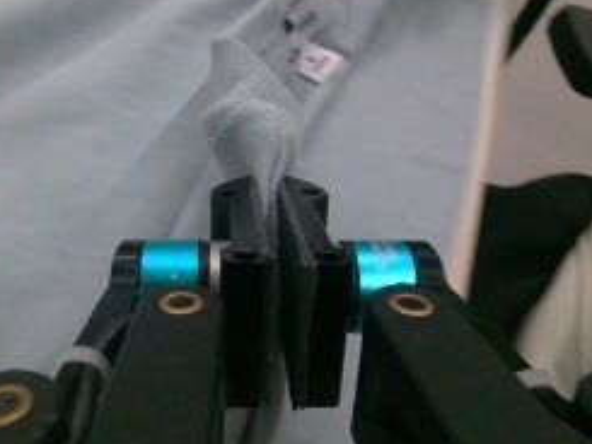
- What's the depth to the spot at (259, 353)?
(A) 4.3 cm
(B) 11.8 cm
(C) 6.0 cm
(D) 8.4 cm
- (D) 8.4 cm
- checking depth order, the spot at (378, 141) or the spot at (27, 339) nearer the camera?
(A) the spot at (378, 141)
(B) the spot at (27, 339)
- (B) the spot at (27, 339)
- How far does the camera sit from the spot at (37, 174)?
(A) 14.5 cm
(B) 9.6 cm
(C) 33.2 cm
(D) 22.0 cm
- (A) 14.5 cm
